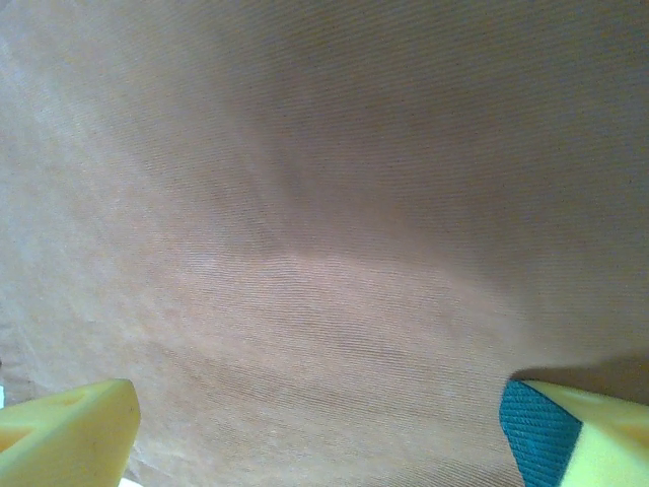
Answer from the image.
Is the spot at [646, 340] more than 200mm from where the picture was taken? Yes or no? No
How big is the depth gap between the spot at [320, 202] and the spot at [410, 48] (millimeters)? Answer in a sentence. The offset in depth of the spot at [320, 202] relative to the spot at [410, 48] is 25mm.
what is distance between the spot at [355, 414] and the spot at [410, 48]
[millimeters] Answer in a sentence. The actual distance between the spot at [355, 414] and the spot at [410, 48] is close to 107mm.
